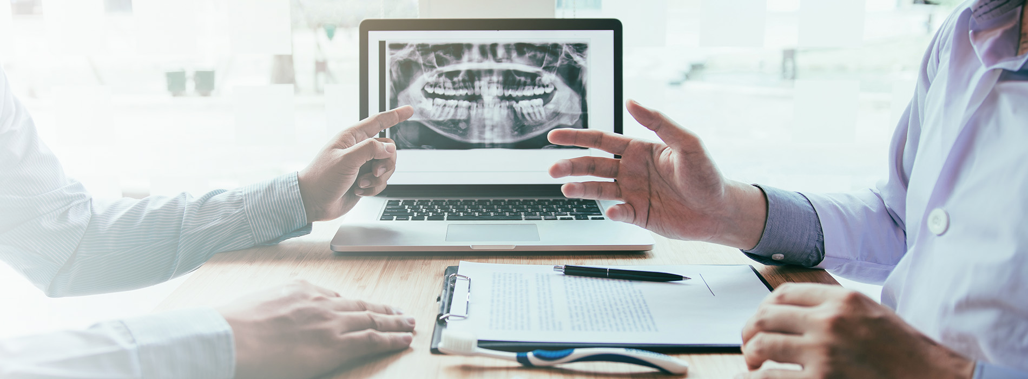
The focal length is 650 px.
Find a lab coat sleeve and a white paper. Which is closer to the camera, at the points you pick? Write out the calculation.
Lab coat sleeve: at (879, 206), depth ≈ 73.6 cm
White paper: at (605, 305), depth ≈ 59.0 cm
Compare the depths: 59.0 < 73.6
Answer: white paper
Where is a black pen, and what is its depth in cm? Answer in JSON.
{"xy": [618, 273], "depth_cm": 65.3}
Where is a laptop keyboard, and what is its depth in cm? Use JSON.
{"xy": [492, 209], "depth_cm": 86.0}
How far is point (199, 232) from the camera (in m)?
0.752
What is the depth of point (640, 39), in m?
1.109
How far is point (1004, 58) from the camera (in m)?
0.564
